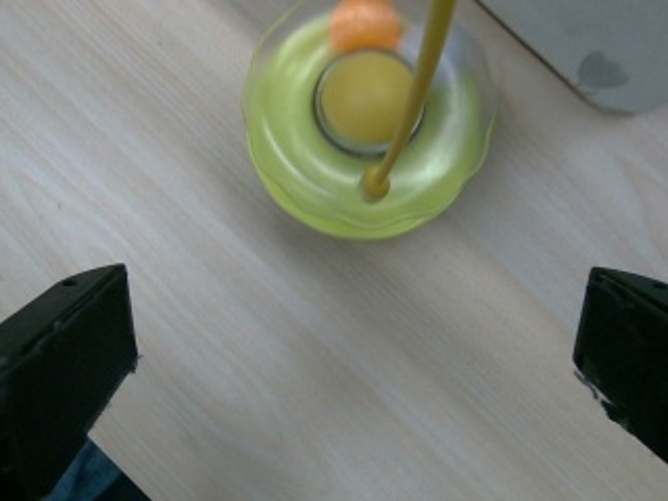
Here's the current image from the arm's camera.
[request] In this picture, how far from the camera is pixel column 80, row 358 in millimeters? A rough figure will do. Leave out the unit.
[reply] 73
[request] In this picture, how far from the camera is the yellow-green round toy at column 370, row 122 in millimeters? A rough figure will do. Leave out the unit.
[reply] 149
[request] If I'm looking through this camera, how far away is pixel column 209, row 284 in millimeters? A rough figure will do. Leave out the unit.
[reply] 206
